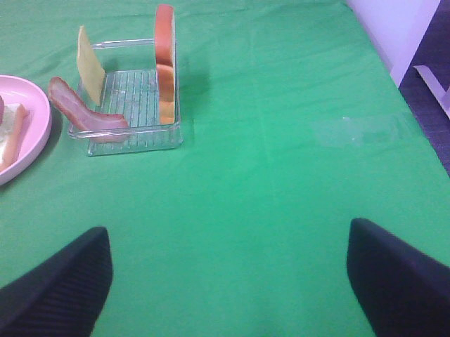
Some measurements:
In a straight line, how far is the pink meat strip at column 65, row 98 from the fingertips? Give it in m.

Around 0.366 m, I'd say.

